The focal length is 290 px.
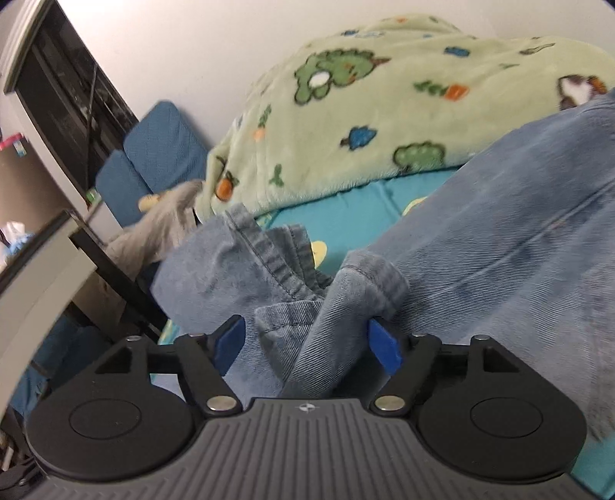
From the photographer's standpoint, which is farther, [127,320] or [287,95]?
[127,320]

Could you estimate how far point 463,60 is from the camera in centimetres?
35.3

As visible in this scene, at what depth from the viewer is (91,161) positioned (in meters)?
1.29

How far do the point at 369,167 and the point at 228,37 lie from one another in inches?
35.15

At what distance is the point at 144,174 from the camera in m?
1.09

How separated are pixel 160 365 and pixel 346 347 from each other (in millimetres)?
81

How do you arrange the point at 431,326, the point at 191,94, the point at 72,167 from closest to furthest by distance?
the point at 431,326 < the point at 191,94 < the point at 72,167

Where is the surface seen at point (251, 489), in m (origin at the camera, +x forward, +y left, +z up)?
(0.034, 0.009, -0.039)

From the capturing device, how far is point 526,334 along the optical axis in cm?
9.1

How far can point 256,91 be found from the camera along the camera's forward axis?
2.193 ft

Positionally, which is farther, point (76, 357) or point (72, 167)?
point (72, 167)

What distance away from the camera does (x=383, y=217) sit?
1.034ft

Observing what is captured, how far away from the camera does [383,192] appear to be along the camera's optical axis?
1.147 ft

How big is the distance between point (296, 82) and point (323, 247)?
0.37m

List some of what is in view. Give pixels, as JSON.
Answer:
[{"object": "bunched leg hem", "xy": [331, 304]}]

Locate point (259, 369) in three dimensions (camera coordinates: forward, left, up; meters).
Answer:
(0.151, 0.028, -0.067)

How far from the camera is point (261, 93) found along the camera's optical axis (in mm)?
633

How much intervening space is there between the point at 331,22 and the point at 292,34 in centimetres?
14.3
